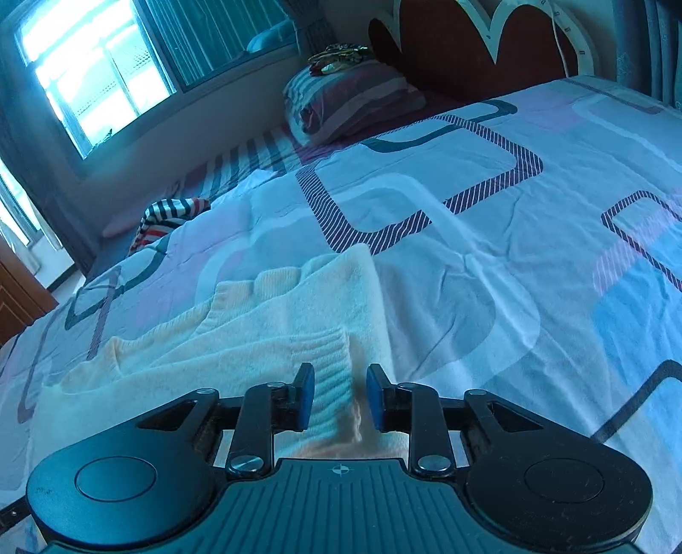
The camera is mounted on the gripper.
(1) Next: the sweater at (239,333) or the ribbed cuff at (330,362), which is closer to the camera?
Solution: the ribbed cuff
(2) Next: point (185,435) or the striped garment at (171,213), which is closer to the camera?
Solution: point (185,435)
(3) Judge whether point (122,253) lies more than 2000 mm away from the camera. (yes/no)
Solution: no
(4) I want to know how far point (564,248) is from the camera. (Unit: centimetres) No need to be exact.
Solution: 19 cm
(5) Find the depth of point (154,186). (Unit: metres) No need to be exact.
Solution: 1.63 m
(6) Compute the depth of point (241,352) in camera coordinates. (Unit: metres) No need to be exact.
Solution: 0.21 m
